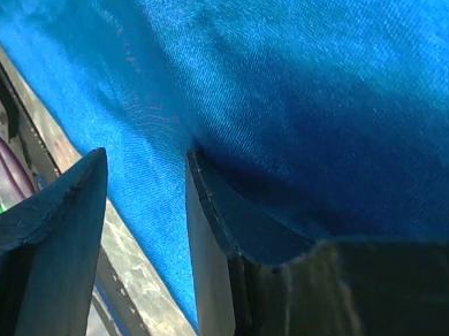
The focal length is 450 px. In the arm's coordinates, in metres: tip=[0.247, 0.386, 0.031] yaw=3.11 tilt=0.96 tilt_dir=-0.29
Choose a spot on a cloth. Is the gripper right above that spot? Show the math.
Cloth: at (288, 4)
Where the gripper would land: (169, 149)
Gap right in the picture ~ 0.038 m
Gap up in the picture ~ 0.067 m
Picture right, in the arm's axes = (cos(yaw), sin(yaw)) = (cos(3.11), sin(3.11)) = (-1.000, 0.032)
Picture up, in the arm's axes = (-sin(yaw), cos(yaw)) = (-0.032, -1.000)
Move = gap right * picture right + gap up * picture up = 0.038 * (-1.000, 0.032) + 0.067 * (-0.032, -1.000) = (-0.040, -0.066) m
New position = tip + move = (0.247, 0.386) + (-0.040, -0.066) = (0.207, 0.320) m
Length of the move = sqrt((-0.040)**2 + (-0.066)**2) = 0.077 m
Lined up (within 0.02 m)? 0.077 >= 0.02, so no
